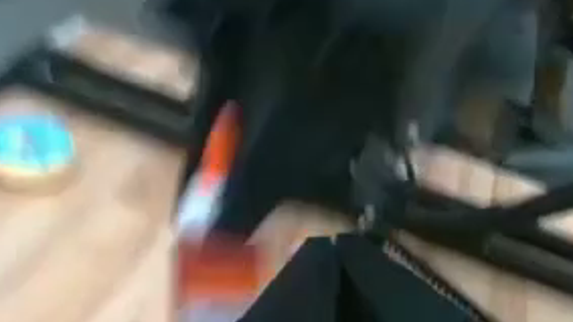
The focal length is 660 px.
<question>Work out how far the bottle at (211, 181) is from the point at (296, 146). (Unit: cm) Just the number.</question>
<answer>3.6</answer>
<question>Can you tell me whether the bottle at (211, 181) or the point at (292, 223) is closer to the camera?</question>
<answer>bottle at (211, 181)</answer>
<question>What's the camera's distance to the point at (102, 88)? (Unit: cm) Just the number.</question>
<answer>74.9</answer>
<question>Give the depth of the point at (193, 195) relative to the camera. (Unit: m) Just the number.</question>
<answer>0.248</answer>
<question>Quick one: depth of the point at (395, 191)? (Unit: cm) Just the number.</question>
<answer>69.6</answer>
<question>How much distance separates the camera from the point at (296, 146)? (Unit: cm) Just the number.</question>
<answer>22.8</answer>
